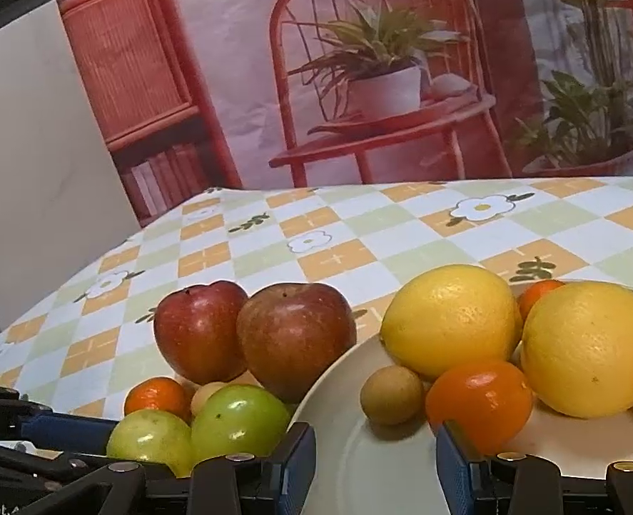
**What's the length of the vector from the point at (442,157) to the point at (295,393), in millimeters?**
869 mm

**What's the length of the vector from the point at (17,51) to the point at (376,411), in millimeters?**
1292 mm

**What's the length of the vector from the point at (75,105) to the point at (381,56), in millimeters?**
734 mm

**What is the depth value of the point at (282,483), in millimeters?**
100 mm

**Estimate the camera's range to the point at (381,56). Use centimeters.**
94.9 cm

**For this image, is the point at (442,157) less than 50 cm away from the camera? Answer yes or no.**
no

